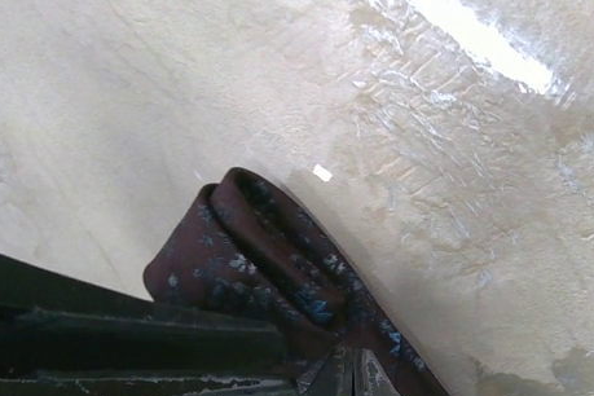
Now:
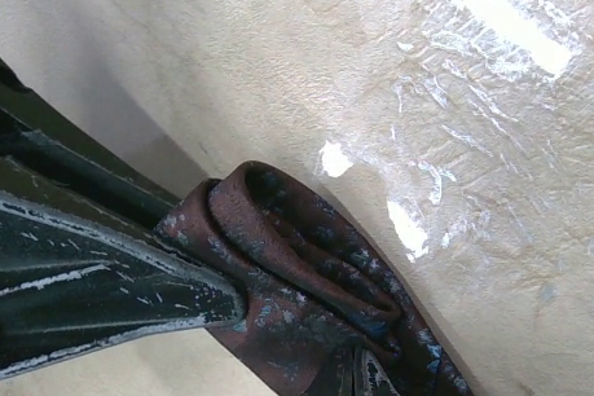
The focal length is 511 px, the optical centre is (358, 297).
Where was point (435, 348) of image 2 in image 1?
[395, 335]
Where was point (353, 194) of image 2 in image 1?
[324, 206]
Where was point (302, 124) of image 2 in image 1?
[279, 150]
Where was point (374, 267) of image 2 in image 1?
[341, 269]
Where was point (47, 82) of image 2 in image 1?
[61, 123]
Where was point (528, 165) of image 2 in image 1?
[462, 174]
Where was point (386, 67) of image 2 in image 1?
[345, 101]
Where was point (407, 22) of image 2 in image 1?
[359, 65]
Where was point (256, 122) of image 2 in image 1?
[242, 150]
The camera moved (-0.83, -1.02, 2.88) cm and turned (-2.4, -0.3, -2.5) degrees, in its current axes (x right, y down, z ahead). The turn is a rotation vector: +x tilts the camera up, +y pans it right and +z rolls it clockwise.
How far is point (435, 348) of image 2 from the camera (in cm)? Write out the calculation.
In image 1: (395, 335)
Lens distortion: small
Corrected for the turn = (395, 335) rotated by (2.4, 0.3, 2.5) degrees = (396, 315)
Shift in x = 396 - 435 = -39 px
Pixels from centre = 396 - 358 = 38 px
Depth = (focal length * move right - pixels from centre * move ahead) / shift = (511 * (-0.83) - 38 * 2.88) / (-39) = (-424.13 - 109.44) / (-39) = -533.57 / (-39) = 13.7 cm
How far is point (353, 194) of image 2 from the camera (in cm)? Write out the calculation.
In image 1: (324, 206)
Lens distortion: small
Corrected for the turn = (324, 206) rotated by (2.4, 0.3, 2.5) degrees = (331, 182)
Shift in x = 331 - 353 = -22 px
Pixels from centre = 331 - 358 = -27 px
Depth = (focal length * move right - pixels from centre * move ahead) / shift = (511 * (-0.83) - (-27) * 2.88) / (-22) = (-424.13 - (-77.76)) / (-22) = -346.37 / (-22) = 15.7 cm
